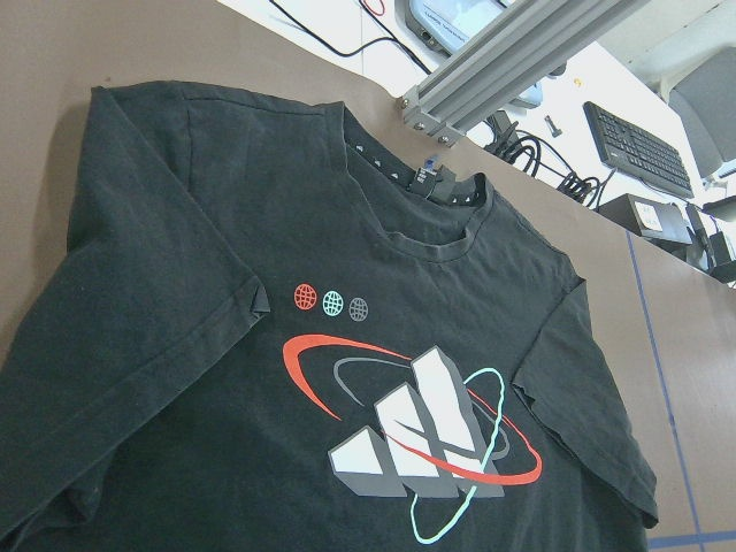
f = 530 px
nearest pick (the surface at (29, 229), the surface at (642, 274)): the surface at (29, 229)
larger camera distance the surface at (29, 462) or the surface at (200, 225): the surface at (200, 225)
depth to the surface at (522, 406): 47.8 cm
the surface at (43, 116) depth value: 30.3 cm
the surface at (206, 361) distance from lens: 30.4 cm
